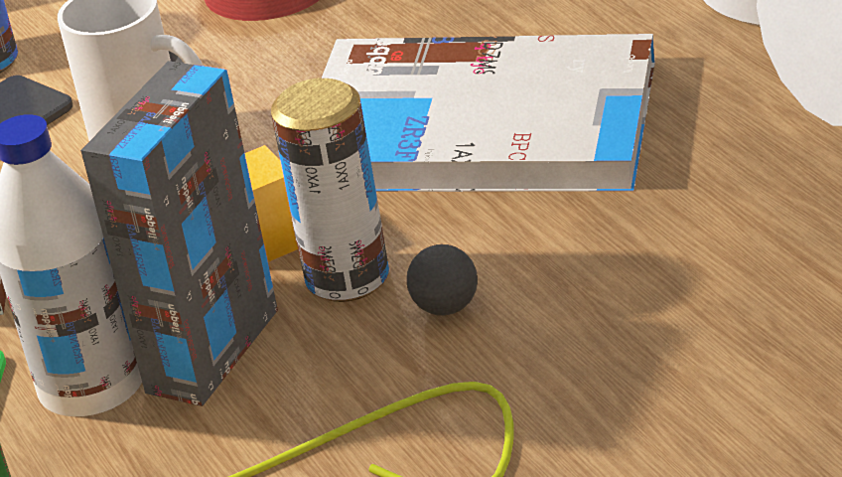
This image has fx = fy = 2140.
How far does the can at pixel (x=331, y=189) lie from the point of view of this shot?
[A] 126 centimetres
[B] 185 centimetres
A

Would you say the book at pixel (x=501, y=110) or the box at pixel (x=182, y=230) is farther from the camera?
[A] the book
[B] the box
A

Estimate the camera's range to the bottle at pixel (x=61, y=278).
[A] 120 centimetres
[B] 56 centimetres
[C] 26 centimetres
A

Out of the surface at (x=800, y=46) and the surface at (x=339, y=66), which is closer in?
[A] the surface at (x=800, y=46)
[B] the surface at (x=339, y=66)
A

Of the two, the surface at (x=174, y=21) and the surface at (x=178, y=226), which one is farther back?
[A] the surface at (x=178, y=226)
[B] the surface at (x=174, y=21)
B

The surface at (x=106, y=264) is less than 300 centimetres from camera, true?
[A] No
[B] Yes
B

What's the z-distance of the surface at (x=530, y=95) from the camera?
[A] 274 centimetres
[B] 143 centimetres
B

